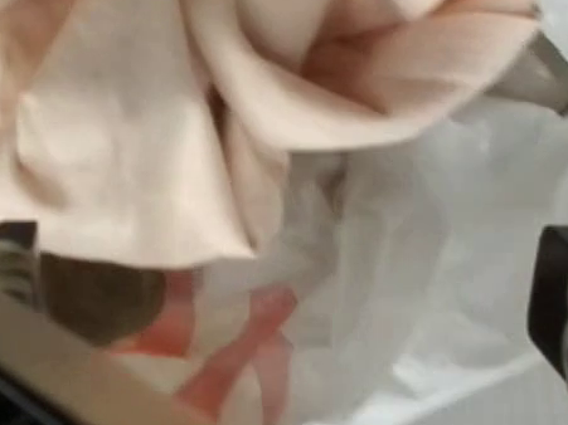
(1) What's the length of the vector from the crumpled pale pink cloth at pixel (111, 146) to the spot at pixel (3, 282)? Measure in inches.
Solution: 3.6 in.
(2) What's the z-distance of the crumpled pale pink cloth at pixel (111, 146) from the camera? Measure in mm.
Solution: 216 mm.
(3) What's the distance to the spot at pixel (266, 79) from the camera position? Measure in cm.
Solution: 22.2 cm.
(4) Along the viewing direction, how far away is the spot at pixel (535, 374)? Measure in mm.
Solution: 288 mm.
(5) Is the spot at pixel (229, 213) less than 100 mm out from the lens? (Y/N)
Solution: N.
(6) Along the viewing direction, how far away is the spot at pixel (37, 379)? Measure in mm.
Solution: 97 mm.
